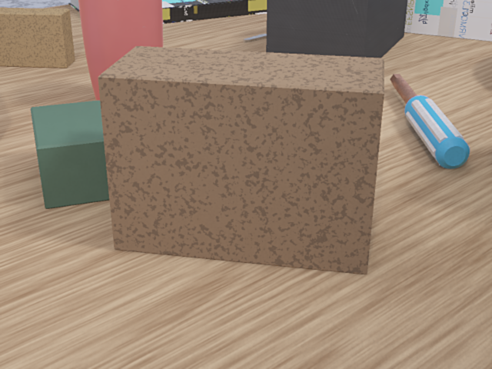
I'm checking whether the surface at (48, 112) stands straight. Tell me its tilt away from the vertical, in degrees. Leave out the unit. 90
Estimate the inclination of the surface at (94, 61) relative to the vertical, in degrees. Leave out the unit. 4
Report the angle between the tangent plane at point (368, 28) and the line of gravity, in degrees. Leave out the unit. 0
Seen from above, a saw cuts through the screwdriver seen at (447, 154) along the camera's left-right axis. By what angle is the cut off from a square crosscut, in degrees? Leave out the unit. 2
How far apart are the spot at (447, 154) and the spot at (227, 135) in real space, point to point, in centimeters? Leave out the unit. 14.3
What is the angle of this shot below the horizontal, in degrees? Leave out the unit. 26
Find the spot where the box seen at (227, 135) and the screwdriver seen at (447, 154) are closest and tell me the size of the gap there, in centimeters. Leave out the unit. 6.9
